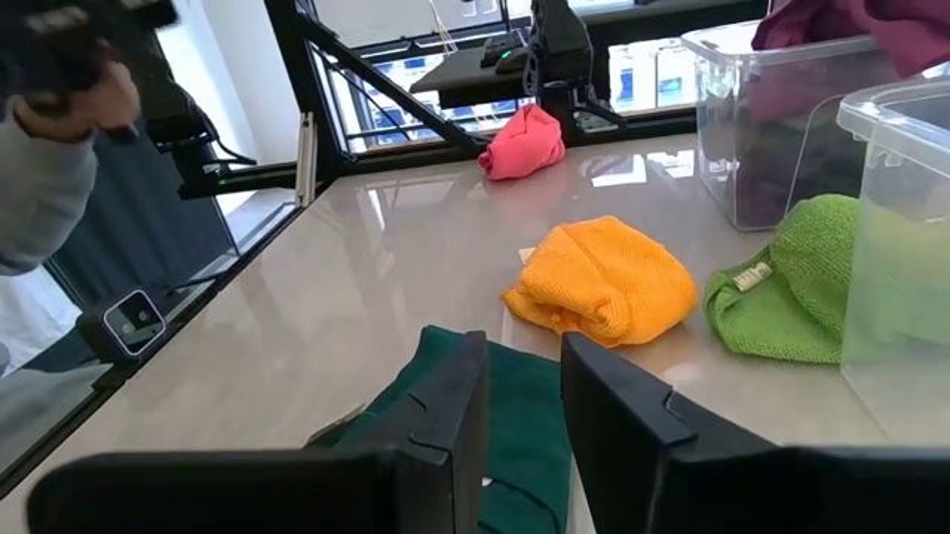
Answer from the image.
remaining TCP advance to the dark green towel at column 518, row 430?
Roughly 11.2 centimetres.
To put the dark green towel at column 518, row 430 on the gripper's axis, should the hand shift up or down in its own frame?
Down.
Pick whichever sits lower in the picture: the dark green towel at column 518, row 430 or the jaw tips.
The dark green towel at column 518, row 430.
